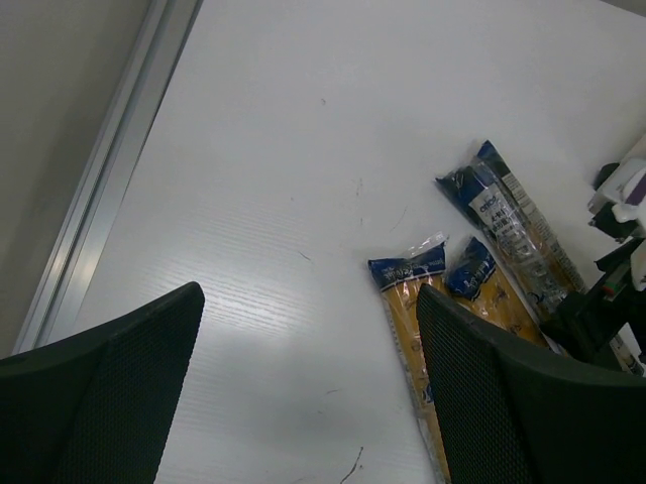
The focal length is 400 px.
**Question:** Distance of pixel (176, 277) from the lens?
**Answer:** 0.358 m

**Question:** Distance of pixel (304, 345) from the lens?
**Answer:** 0.363 m

**Question:** Distance of pixel (625, 292) from the lens?
**Answer:** 0.273 m

**Question:** Distance of pixel (576, 86) from the lens?
**Answer:** 0.486 m

**Question:** Distance of pixel (155, 114) from the lens?
**Answer:** 0.395 m

**Question:** Distance of pixel (350, 233) from the lens?
**Answer:** 0.395 m

**Question:** Tell me the distance between the camera and pixel (486, 393).
**Answer:** 0.085 m

